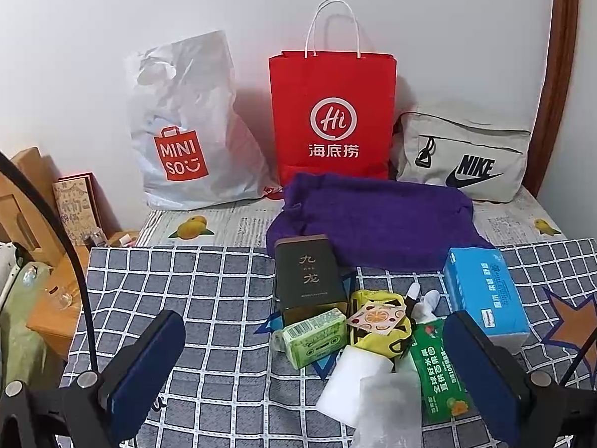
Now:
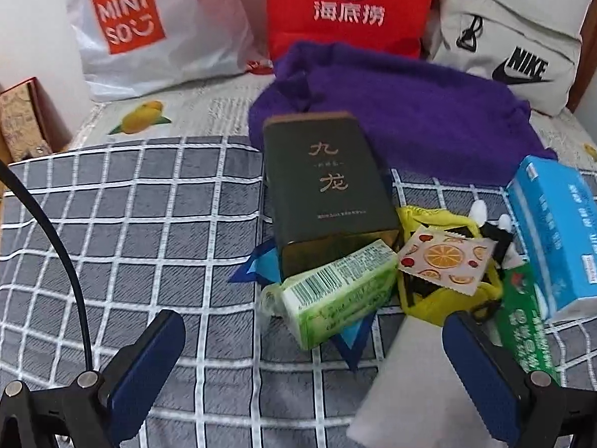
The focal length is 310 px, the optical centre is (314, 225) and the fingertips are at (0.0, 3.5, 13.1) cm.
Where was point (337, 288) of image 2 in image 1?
[310, 330]
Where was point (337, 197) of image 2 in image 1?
[312, 286]
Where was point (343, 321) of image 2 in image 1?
[316, 351]
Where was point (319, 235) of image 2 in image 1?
[302, 305]
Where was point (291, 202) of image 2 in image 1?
[288, 288]
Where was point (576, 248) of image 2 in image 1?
[477, 306]
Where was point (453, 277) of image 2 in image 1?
[378, 327]
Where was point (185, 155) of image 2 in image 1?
[226, 259]
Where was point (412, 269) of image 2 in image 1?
[357, 324]
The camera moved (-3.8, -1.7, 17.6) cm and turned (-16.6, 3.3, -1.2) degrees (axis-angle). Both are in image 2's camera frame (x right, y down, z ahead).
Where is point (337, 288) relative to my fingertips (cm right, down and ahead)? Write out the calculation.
In image 1: (310, 330)
Lens distortion: too large to triangulate
Estimated depth: about 16.8 cm
Right of the camera = (x - centre x) * depth / focal length = (337 - 314) * 16.8 / 310 = 1.2 cm
Down from the camera = (y - centre y) * depth / focal length = (288 - 225) * 16.8 / 310 = 3.4 cm
From the fingertips = (right, down, depth) - fingertips = (1.2, 3.4, 16.8) - (0.0, 3.5, 13.1) = (1.2, -0.1, 3.7) cm
Is that point where the fingertips would close? no
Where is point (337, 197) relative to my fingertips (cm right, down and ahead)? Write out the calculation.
In image 1: (312, 286)
Lens distortion: small
Corrected for the turn = (312, 286) rotated by (16.6, -3.3, 1.2) degrees = (294, 195)
Disparity in x = 294 - 337 = -43 px
Pixels from centre = 294 - 314 = -20 px
Depth = (focal length * move right - pixels from centre * move ahead) / disparity = (310 * (-3.8) - (-20) * 17.6) / (-43) = (-1178 - (-352)) / (-43) = -826 / (-43) = 19.2 cm
Right of the camera = (x - centre x) * depth / focal length = (337 - 314) * 19.2 / 310 = 1.4 cm
Down from the camera = (y - centre y) * depth / focal length = (197 - 225) * 19.2 / 310 = -1.7 cm
From the fingertips = (right, down, depth) - fingertips = (1.4, -1.7, 19.2) - (0.0, 3.5, 13.1) = (1.4, -5.2, 6.1) cm
Is that point where the fingertips would close? no
